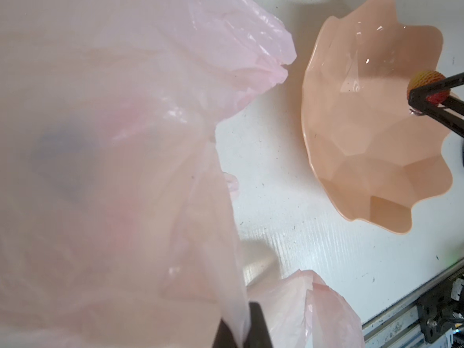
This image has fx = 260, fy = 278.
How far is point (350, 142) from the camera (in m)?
0.35
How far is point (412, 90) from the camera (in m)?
0.28
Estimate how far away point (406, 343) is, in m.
0.40
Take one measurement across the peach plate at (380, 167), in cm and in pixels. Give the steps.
Physical span ≈ 25.3 cm
Edges: (366, 1), (382, 227)
Span in pixels = √((382 − 366)² + (227 − 1)²) = 227 px
